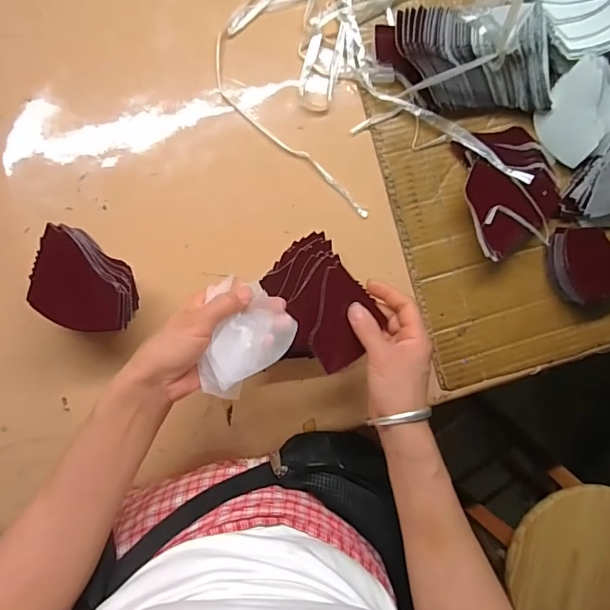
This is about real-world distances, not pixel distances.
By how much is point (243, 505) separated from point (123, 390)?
147mm

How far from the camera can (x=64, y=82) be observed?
49.0 centimetres

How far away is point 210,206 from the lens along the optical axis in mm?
508

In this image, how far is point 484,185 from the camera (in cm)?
49.8

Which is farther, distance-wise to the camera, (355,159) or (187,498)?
(355,159)

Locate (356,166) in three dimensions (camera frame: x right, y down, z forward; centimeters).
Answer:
(5.9, -15.9, 52.6)

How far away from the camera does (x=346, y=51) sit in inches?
20.09

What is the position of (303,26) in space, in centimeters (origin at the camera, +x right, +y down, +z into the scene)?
(-0.1, -31.1, 51.2)

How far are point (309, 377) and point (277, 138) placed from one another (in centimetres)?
27.1

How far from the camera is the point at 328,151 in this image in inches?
20.64

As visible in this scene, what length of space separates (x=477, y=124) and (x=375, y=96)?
0.411 feet

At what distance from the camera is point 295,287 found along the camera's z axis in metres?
0.47

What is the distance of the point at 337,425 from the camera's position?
514 millimetres

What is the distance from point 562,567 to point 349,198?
2.295 ft

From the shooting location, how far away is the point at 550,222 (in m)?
0.55

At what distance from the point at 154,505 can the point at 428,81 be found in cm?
50.7

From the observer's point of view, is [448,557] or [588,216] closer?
[448,557]

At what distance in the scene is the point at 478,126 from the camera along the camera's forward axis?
535 mm

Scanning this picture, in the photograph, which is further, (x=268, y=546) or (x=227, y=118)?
(x=227, y=118)

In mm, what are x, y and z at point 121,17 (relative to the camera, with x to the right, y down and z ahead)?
(-200, -313, 498)

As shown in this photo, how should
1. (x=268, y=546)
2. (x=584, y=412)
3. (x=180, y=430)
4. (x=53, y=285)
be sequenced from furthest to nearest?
(x=584, y=412)
(x=180, y=430)
(x=53, y=285)
(x=268, y=546)

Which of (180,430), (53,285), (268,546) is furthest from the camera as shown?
(180,430)

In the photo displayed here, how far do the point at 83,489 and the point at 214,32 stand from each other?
47.0cm
